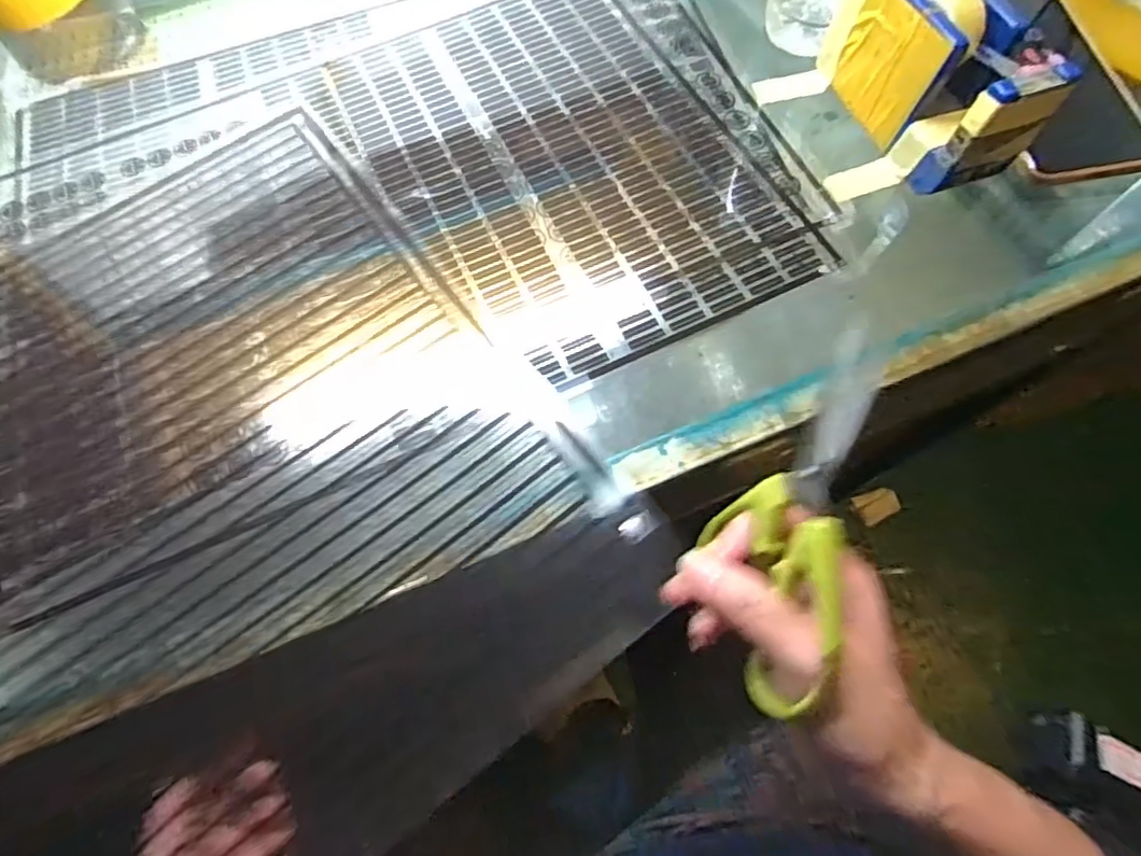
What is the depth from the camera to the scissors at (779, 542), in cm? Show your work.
Opposite edges: (850, 324), (786, 721)
True size parallel to the image plane: about 17.4 cm
Size in pixels = sqrt((850 - 786)^2 + (721 - 324)^2) = 402 px
Focal length: about 640 px
Distance = focal length * true size / size in pixels = 640 * 17.4 / 402 = 27.7 cm
